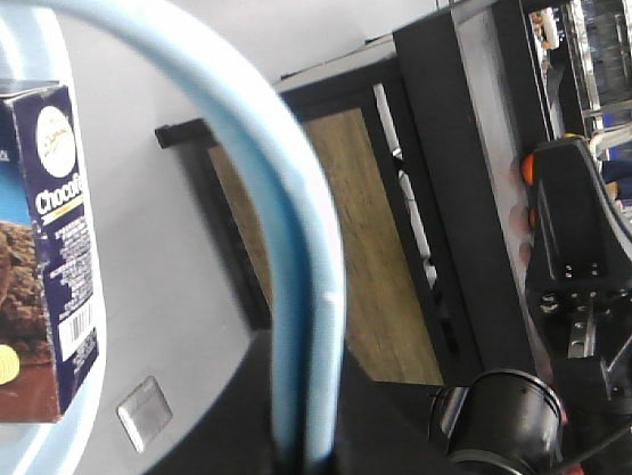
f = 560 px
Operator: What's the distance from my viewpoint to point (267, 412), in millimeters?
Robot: 81
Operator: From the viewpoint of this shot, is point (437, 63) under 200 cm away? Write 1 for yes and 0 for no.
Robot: 1
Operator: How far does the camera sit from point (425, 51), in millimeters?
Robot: 1088
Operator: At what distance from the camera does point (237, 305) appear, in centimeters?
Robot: 163.0
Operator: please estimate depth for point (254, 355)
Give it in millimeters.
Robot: 97
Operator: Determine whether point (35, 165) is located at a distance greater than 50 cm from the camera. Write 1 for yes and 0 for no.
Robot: 0
